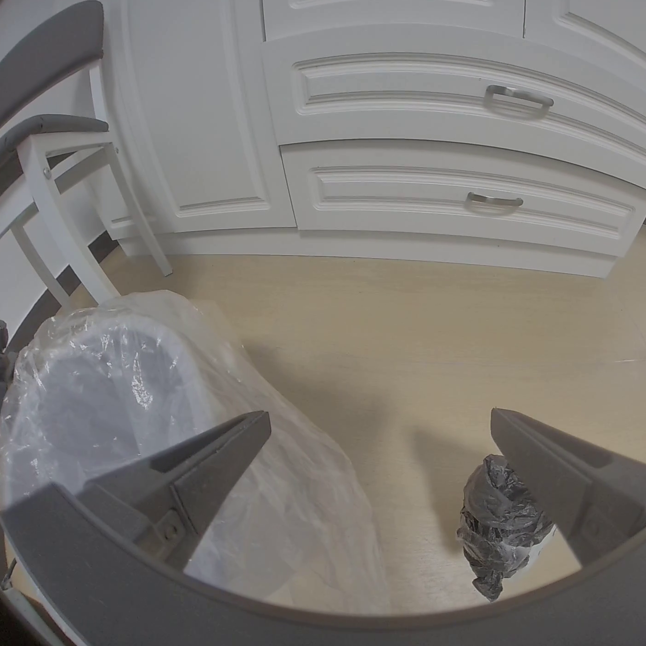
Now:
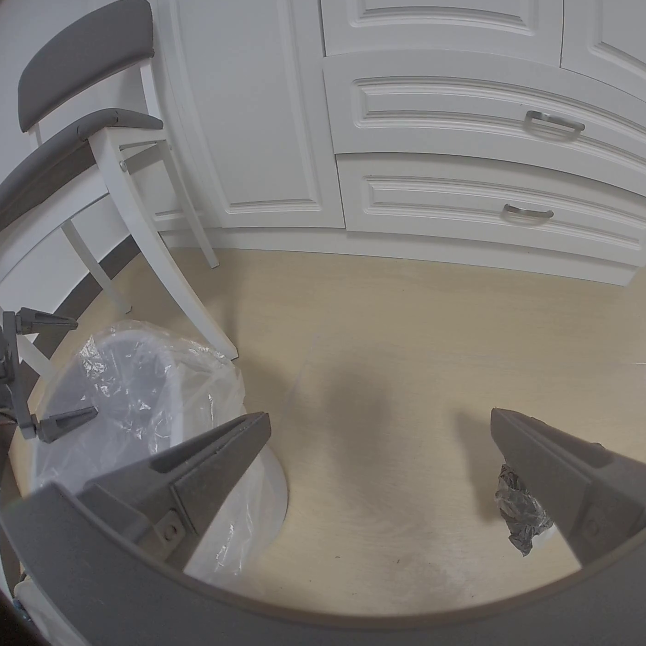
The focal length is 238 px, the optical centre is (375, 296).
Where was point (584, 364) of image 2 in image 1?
[564, 365]
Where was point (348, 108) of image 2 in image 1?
[290, 94]
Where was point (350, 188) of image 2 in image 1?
[298, 182]
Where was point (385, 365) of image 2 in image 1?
[337, 378]
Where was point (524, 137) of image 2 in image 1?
[485, 115]
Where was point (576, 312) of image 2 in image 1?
[552, 307]
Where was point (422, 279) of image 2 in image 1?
[383, 278]
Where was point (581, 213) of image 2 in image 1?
[554, 200]
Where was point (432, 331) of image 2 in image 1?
[391, 336]
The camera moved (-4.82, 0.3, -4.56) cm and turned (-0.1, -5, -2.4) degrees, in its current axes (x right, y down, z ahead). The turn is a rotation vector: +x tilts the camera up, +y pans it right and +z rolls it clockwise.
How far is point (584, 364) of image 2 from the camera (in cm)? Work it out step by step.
Same point in image 1: (564, 365)
Lens distortion: too large to triangulate
Depth: about 35.3 cm
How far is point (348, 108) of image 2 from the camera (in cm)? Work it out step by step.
Same point in image 1: (290, 94)
Lens distortion: too large to triangulate
Depth: about 35.4 cm
